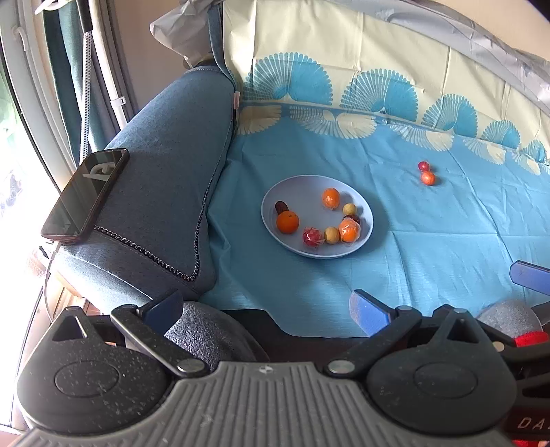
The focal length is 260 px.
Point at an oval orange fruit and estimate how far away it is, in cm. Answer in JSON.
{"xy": [287, 221], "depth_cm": 42.1}
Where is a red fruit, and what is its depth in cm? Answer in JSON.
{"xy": [312, 236], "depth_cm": 40.2}
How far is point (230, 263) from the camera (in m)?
0.38
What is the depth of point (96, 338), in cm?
6.4
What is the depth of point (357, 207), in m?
0.46
